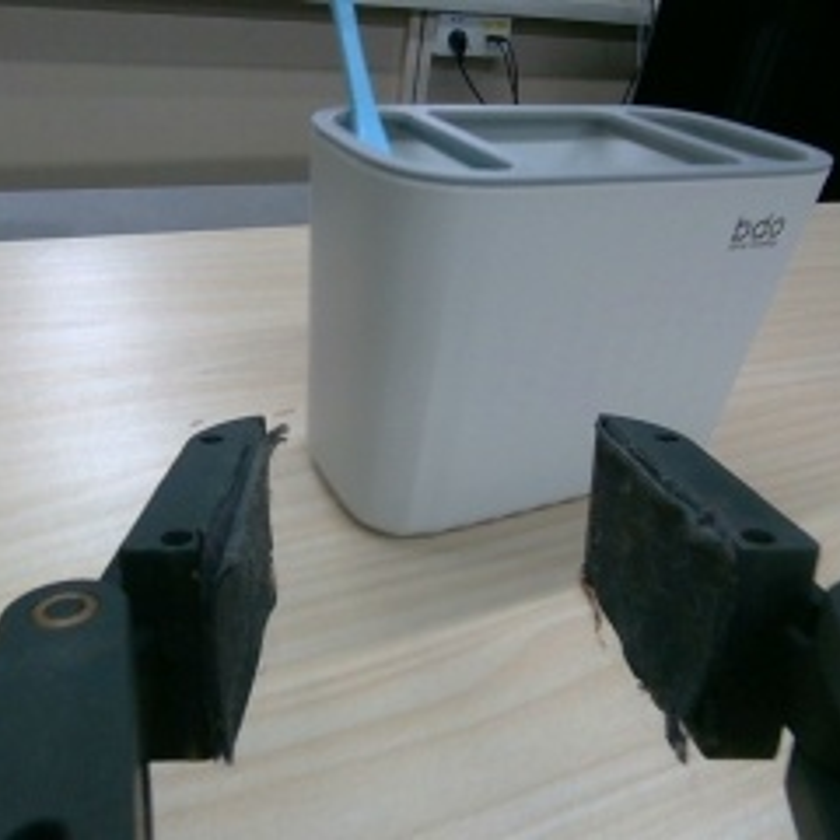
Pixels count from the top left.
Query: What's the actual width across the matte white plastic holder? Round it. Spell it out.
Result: Five inches.
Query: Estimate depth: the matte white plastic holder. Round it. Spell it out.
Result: Seven inches.
